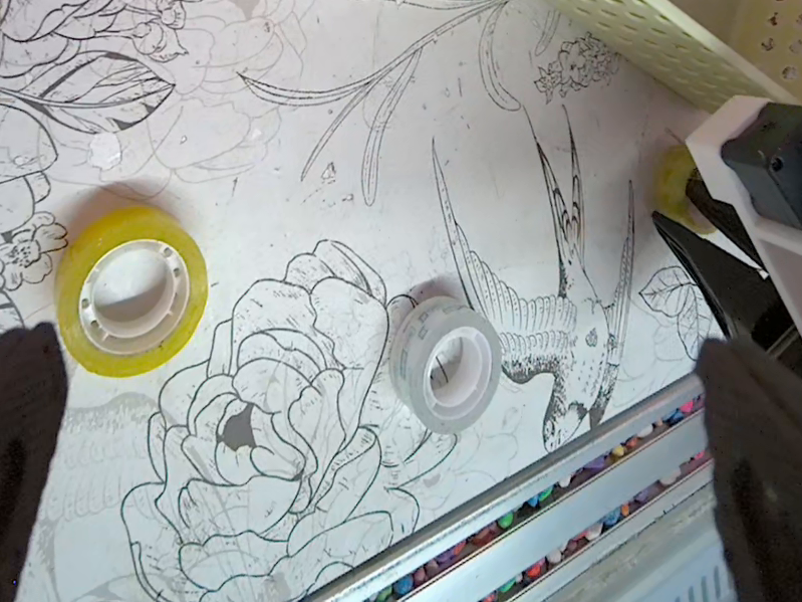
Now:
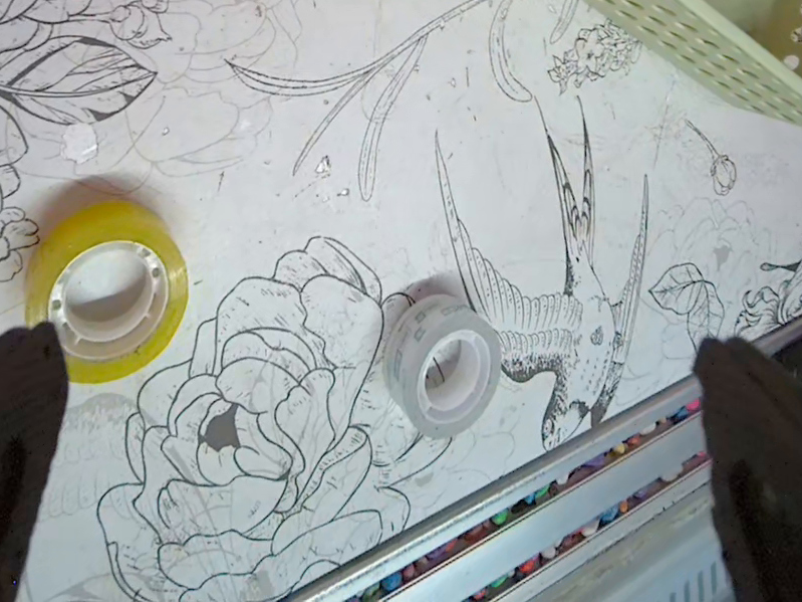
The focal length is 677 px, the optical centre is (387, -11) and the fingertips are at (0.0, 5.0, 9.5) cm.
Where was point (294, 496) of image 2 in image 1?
[308, 497]
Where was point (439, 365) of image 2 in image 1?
[443, 365]
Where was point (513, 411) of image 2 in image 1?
[514, 412]
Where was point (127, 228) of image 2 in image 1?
[150, 229]
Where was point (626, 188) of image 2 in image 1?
[612, 193]
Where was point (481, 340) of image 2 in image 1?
[482, 337]
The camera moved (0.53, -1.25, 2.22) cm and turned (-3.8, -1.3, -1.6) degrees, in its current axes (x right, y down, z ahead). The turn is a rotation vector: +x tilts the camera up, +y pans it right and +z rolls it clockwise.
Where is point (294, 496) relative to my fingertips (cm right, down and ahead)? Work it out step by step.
Match in image 1: (308, 497)
Lens distortion: small
Without the rotation = (308, 497) rotated by (3.8, 1.3, 1.6) degrees = (314, 427)
Shift in y = 427 - 496 = -69 px
Pixels from centre = 427 - (-11) = 438 px
Depth = (focal length · move down - pixels from centre · move ahead) / shift = (677 · (-1.25) - 438 · 2.22) / (-69) = (-846.25 - 972.36) / (-69) = -1818.61 / (-69) = 26.4 cm
Right of the camera ≈ -3.6 cm
Down from the camera ≈ 18.6 cm
Offset = (right, down, depth) - fingertips = (-3.6, 18.6, 26.4) - (0.0, 5.0, 9.5) = (-3.6, 13.6, 16.9) cm
Is that point where the fingertips would close? no
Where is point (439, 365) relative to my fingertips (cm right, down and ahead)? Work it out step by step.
Match in image 1: (443, 365)
Lens distortion: small
Without the rotation = (443, 365) rotated by (3.8, 1.3, 1.6) degrees = (447, 310)
Shift in y = 310 - 365 = -55 px
Pixels from centre = 310 - (-11) = 321 px
Depth = (focal length · move down - pixels from centre · move ahead) / shift = (677 · (-1.25) - 321 · 2.22) / (-55) = (-846.25 - 712.62) / (-55) = -1558.87 / (-55) = 28.3 cm
Right of the camera ≈ 2.2 cm
Down from the camera ≈ 14.7 cm
Offset = (right, down, depth) - fingertips = (2.2, 14.7, 28.3) - (0.0, 5.0, 9.5) = (2.2, 9.7, 18.8) cm
Is that point where the fingertips would close? no
